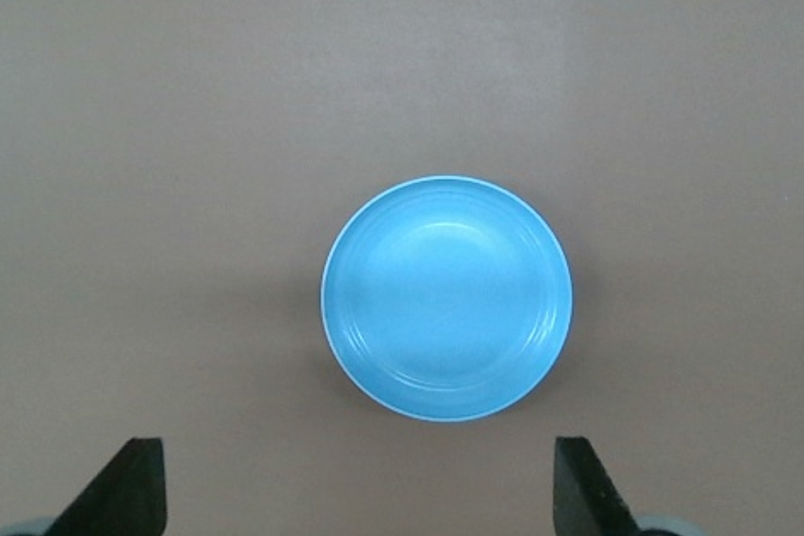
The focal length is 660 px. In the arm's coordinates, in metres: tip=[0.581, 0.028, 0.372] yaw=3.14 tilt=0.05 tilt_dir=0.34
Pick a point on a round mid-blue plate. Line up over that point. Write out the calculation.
Round mid-blue plate: at (444, 279)
Going straight down, the gripper lands at: (412, 231)
Gap right in the image ≈ 0.025 m
Gap up in the image ≈ -0.039 m
Image right, in the arm's axes = (cos(yaw), sin(yaw)) = (cos(3.14), sin(3.14)) = (-1.000, 0.002)
Image up, in the arm's axes = (-sin(yaw), cos(yaw)) = (-0.002, -1.000)
Move = gap right × image right + gap up × image up = 0.025 × (-1.000, 0.002) + (-0.039) × (-0.002, -1.000) = (-0.025, 0.039) m
New position = tip + move = (0.581, 0.028) + (-0.025, 0.039) = (0.556, 0.067) m
Distance to move = √((-0.025)² + 0.039²) = 0.046 m
Lined up before the move (within 0.02 m)? 0.046 ≥ 0.02, so no
